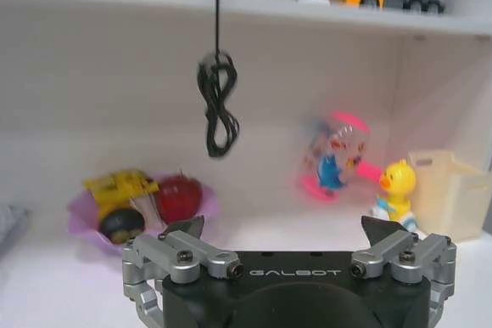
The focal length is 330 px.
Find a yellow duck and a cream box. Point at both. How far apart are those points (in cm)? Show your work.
Yellow duck: at (396, 188), depth ≈ 53.8 cm
Cream box: at (449, 189), depth ≈ 50.5 cm
Offset in the image plane ≈ 6.8 cm
Depth offset = 53.8 - 50.5 = 3.3 cm
Distance = sqrt(offset in the image plane^2 + depth offset^2) = sqrt(6.8^2 + 3.3^2) = 7.6 cm
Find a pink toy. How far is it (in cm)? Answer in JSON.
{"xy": [336, 155], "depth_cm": 62.3}
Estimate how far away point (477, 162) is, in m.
0.570
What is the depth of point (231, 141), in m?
0.411
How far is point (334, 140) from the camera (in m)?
0.624
